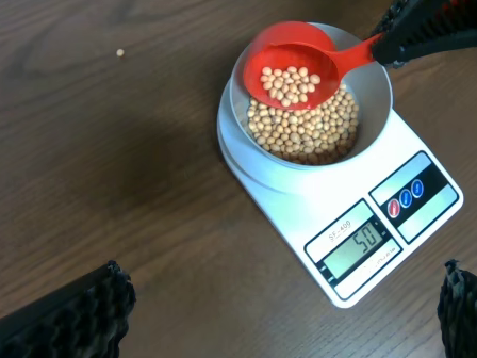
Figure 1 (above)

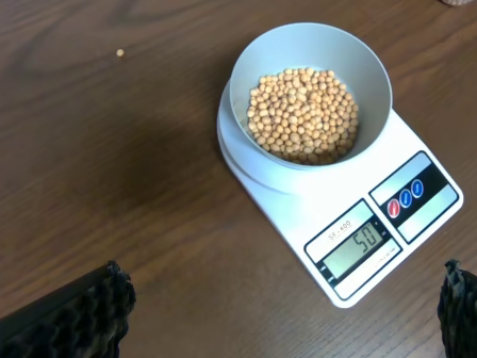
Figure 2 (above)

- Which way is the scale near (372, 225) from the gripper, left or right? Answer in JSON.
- {"estimate": "right"}
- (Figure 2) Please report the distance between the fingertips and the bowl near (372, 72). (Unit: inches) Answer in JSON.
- {"estimate_in": 9}
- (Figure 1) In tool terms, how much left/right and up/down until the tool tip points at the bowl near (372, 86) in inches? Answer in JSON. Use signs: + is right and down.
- {"right_in": 3, "down_in": 0}
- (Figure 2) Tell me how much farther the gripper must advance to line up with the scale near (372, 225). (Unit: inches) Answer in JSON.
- {"estimate_in": 7}
